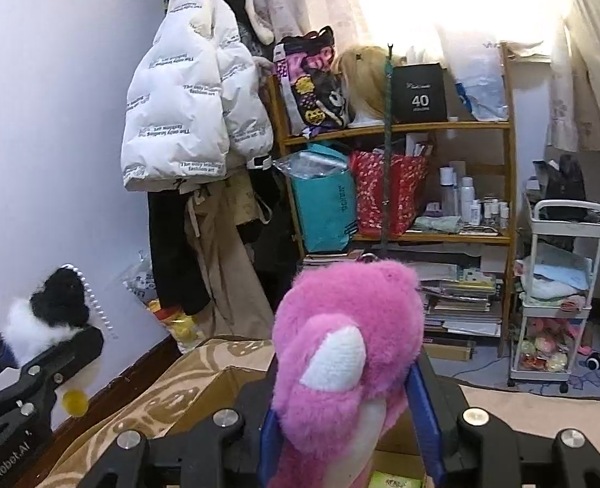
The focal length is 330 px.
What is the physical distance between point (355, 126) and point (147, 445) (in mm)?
993

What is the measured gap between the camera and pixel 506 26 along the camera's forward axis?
674 millimetres

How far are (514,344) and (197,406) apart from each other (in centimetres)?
95.7

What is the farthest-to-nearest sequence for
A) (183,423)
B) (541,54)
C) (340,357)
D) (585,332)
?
(585,332)
(541,54)
(183,423)
(340,357)

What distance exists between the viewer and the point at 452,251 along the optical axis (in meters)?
0.959

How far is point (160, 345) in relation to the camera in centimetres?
130.5

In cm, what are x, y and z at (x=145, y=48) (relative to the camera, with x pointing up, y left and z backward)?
(82.5, 68.6, -113.2)

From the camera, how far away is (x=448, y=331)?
3.160 ft

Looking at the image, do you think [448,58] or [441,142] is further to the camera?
[441,142]

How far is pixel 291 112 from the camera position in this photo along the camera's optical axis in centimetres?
96.2

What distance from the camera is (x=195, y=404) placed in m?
0.317

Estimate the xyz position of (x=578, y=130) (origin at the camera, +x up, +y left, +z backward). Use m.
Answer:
(0.372, -0.815, -0.701)

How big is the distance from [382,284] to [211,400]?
0.323 m

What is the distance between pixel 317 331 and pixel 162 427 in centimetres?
48.9

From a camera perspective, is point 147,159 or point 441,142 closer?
point 147,159

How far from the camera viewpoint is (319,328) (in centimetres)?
7.9

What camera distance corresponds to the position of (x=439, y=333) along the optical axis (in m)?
1.027

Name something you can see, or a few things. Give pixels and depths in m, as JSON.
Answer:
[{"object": "pink plush bear", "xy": [346, 370], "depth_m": 0.073}]
